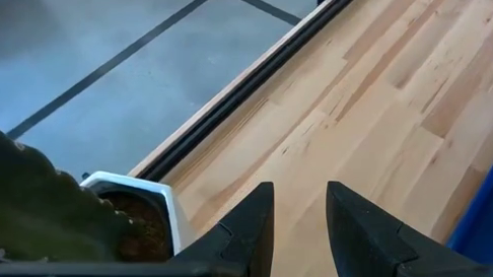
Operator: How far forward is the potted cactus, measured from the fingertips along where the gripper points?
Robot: 5.2 centimeters
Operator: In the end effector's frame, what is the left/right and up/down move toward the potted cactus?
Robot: Left 14.2 centimeters / down 4.2 centimeters
